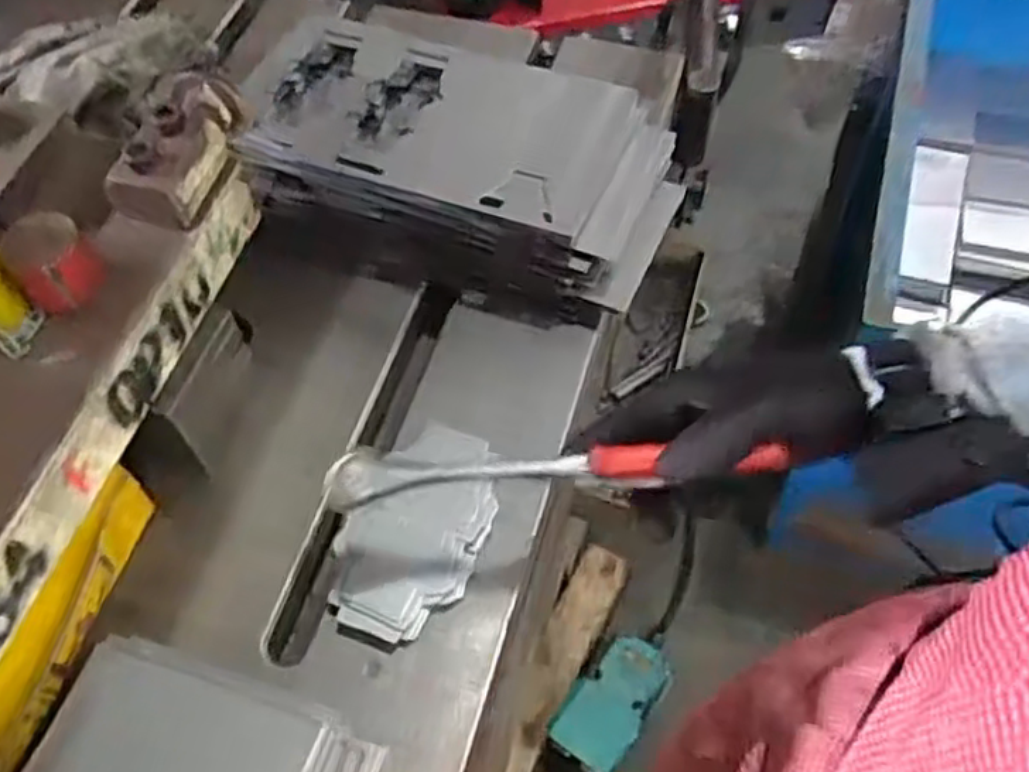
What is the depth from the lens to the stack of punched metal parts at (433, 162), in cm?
63.6
